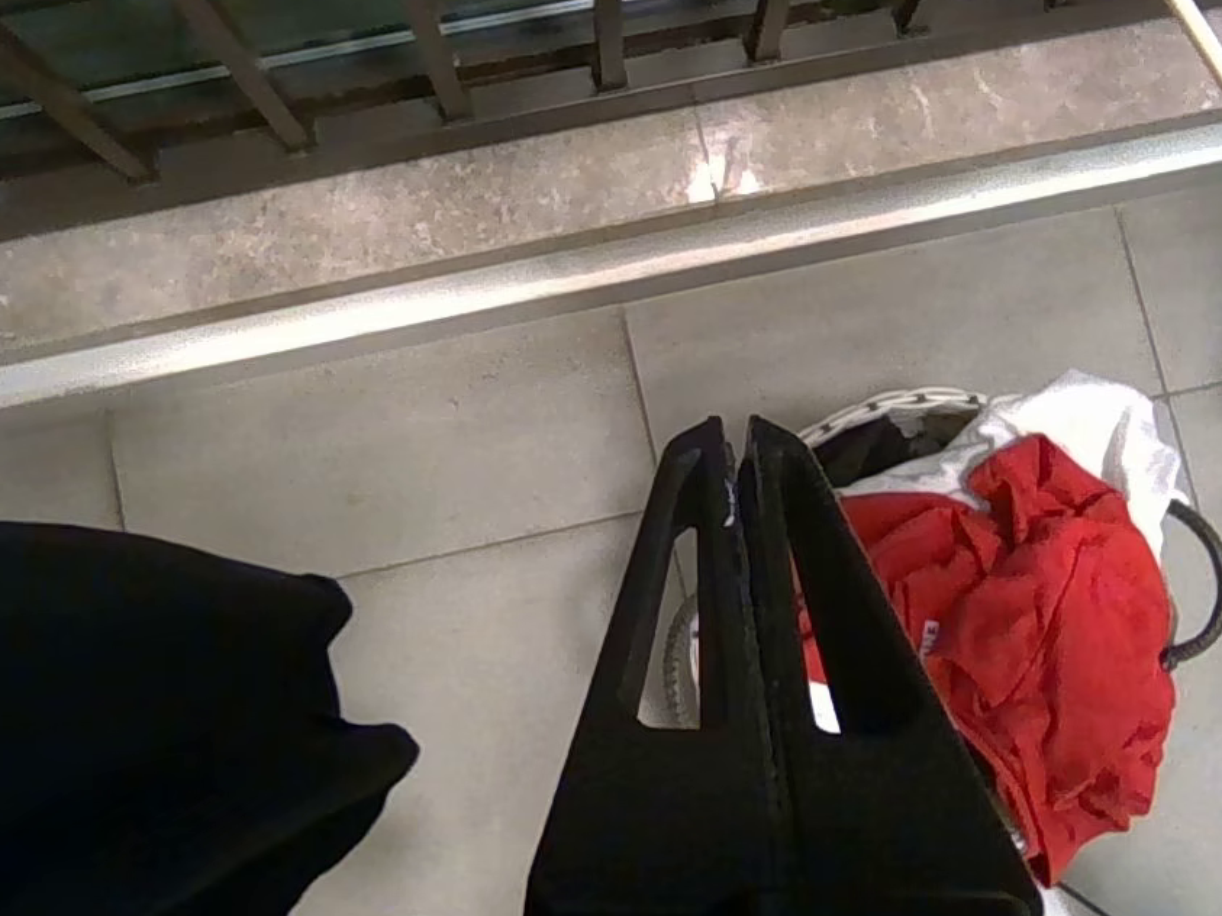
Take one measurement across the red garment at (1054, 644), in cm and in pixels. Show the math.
Actual span ≈ 28.6 cm
Opposite edges: (969, 476), (1141, 813)
Span in the image = √((1141 − 969)² + (813 − 476)²) = 378 px
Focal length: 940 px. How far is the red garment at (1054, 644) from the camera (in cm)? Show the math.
Depth = focal length × actual span / span in the image = 940 × 28.6 / 378 = 71.1 cm
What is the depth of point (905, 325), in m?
1.110
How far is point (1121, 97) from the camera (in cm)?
84.7
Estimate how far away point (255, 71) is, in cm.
65.7
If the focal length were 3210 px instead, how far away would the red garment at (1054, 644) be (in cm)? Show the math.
Depth = focal length × actual span / span in the image = 3210 × 28.6 / 378 = 242.9 cm
